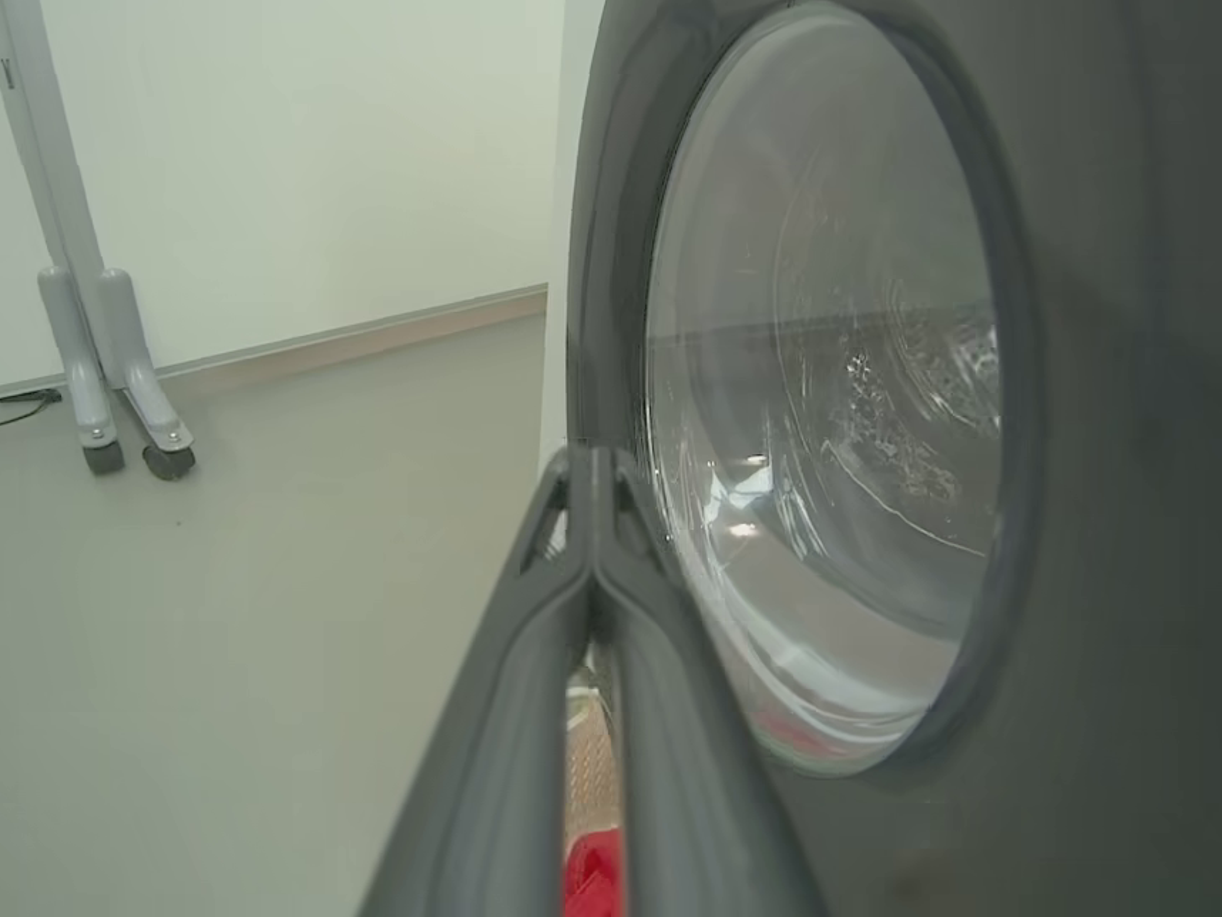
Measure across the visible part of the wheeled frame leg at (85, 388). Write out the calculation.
Physical size ≈ 28.1 cm
Opposite edges: (54, 266), (107, 471)
Size in pixels = √((107 - 54)² + (471 - 266)²) = 212 px
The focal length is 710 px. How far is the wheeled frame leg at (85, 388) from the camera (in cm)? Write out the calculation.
Depth = focal length · physical size / size in pixels = 710 · 28.1 / 212 = 94.1 cm
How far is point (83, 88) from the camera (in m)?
0.846
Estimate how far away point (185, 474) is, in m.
0.929
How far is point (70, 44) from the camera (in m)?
0.821
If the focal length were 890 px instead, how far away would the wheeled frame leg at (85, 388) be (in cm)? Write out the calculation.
Depth = focal length · physical size / size in pixels = 890 · 28.1 / 212 = 118.0 cm
